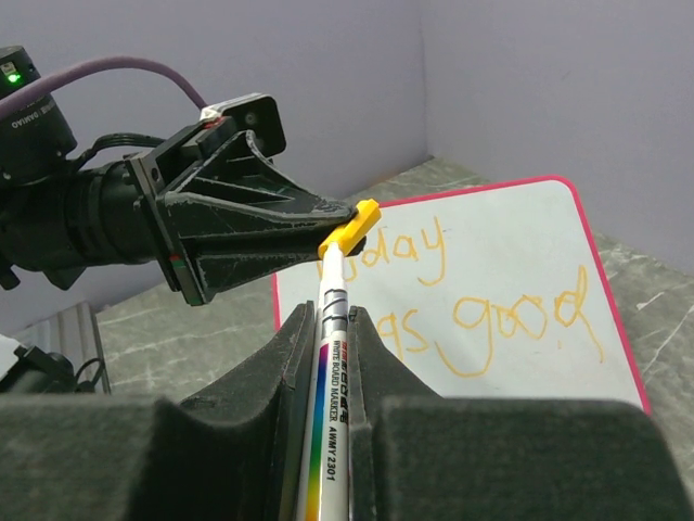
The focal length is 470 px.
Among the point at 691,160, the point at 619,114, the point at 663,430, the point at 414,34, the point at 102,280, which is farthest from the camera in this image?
the point at 414,34

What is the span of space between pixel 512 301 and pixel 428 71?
568 mm

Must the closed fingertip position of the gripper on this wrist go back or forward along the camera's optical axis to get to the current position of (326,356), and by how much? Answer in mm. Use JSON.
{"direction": "back", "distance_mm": 34}

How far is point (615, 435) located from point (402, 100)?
940 millimetres

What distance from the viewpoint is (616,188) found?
0.644 meters

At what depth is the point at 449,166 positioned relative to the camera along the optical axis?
0.931 m

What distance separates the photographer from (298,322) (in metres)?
0.128

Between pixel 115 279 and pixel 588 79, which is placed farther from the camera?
pixel 115 279

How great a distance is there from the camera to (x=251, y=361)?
10.0 centimetres

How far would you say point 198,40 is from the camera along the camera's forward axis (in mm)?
680

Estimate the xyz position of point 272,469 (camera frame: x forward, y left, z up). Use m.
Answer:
(0.069, 0.011, -0.031)

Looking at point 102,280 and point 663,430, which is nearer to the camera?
point 663,430

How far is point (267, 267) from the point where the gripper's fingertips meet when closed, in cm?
8.1

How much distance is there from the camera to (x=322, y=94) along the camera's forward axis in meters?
0.820

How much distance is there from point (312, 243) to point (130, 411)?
179 millimetres

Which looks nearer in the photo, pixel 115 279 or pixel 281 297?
pixel 281 297

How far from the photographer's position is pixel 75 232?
0.253 metres

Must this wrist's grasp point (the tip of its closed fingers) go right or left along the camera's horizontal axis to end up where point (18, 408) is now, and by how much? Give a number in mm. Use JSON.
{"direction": "left", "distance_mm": 19}

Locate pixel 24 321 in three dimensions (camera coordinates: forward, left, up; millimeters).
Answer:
(748, 514, -98)

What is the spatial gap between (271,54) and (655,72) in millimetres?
531

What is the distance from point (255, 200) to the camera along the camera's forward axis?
227 millimetres

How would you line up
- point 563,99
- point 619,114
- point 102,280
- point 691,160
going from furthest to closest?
point 102,280, point 563,99, point 619,114, point 691,160

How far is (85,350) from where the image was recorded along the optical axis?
2.258 ft

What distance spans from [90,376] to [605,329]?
637 millimetres

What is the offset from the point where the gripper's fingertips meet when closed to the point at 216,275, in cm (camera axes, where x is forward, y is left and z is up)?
(7.8, 5.9, 1.1)

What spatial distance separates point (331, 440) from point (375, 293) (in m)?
0.413

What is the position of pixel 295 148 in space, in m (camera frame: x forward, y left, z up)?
(0.839, 0.092, 0.200)
